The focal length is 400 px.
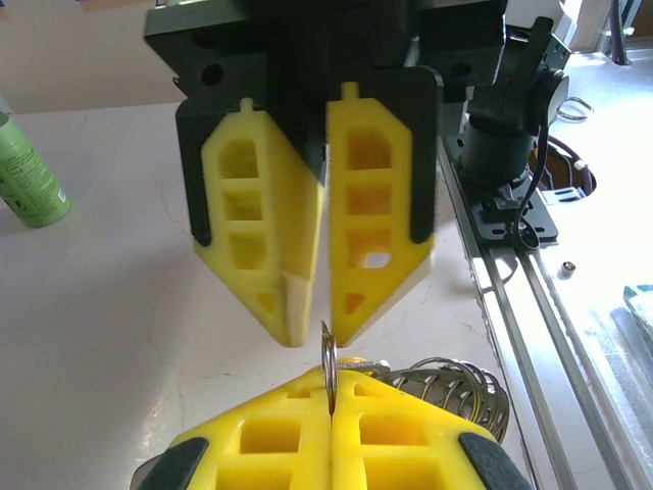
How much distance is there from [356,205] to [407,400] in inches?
1.82

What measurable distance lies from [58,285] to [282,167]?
1.157ft

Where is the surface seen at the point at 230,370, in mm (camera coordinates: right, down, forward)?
(-71, 92, 292)

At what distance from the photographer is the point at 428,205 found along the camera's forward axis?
0.302 ft

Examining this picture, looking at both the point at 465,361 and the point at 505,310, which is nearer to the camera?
the point at 465,361

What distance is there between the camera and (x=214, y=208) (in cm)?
10.4

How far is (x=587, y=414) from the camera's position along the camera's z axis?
25.0 cm

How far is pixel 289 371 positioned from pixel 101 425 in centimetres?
13.2

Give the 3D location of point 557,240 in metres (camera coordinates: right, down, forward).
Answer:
(0.204, -0.004, 0.352)

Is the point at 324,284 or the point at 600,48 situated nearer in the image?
the point at 324,284

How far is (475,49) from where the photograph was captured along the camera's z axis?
0.357 ft

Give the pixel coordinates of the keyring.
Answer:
[330,358]

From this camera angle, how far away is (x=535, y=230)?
1.162ft

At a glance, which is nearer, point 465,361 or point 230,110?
point 230,110

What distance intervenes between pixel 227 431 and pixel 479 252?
1.052 ft

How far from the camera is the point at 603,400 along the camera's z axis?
255 mm

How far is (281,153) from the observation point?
10.6 centimetres

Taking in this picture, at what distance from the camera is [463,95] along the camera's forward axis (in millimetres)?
128
